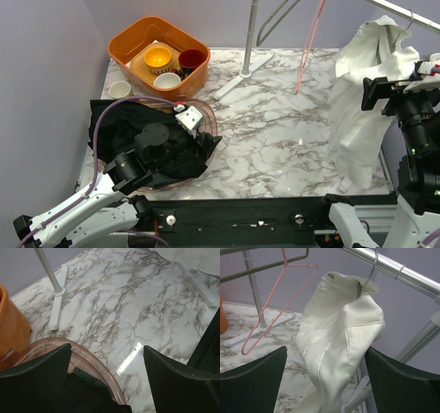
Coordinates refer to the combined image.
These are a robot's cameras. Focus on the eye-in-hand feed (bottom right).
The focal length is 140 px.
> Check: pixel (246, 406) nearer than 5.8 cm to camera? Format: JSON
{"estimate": false}
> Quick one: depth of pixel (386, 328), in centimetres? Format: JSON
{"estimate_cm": 55.4}
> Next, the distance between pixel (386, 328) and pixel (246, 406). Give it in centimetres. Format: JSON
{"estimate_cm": 55.5}
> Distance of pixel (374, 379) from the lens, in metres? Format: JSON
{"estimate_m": 0.115}
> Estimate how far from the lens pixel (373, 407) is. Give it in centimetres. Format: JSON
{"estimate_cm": 57.7}
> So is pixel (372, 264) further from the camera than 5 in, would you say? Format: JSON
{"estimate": true}
